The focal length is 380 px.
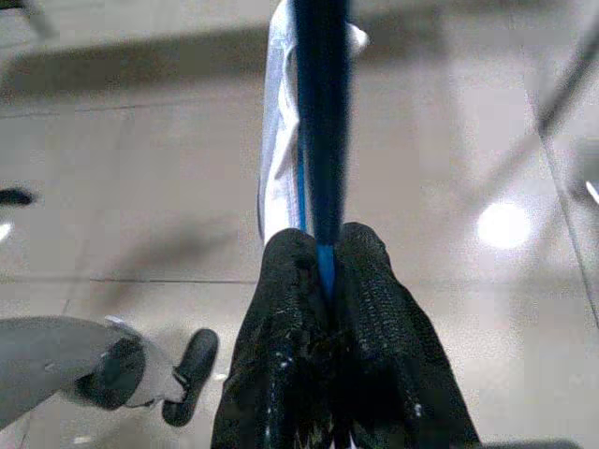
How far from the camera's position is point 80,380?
416mm

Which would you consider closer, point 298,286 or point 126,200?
point 298,286

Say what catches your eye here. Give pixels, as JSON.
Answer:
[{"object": "blue hanger", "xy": [320, 122]}]

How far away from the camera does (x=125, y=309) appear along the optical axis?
0.855 meters

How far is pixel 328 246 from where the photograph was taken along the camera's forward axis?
0.277 feet

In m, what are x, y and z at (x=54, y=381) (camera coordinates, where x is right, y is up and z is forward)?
(-0.241, -0.157, 0.367)

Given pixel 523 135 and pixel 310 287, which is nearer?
pixel 310 287

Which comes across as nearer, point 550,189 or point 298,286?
point 298,286

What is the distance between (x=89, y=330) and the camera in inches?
16.74

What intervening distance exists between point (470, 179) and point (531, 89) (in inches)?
12.24

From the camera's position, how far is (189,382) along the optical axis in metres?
0.708

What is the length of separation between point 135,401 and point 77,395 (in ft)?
0.265

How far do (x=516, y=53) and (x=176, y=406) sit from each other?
1165 millimetres

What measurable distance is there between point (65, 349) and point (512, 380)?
0.711 meters

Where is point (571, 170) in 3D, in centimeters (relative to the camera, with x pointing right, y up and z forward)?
(60.0, 11.2, 83.6)

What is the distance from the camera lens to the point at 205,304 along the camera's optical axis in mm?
835

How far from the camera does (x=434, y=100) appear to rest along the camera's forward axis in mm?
973

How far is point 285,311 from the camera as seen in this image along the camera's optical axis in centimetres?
6.5
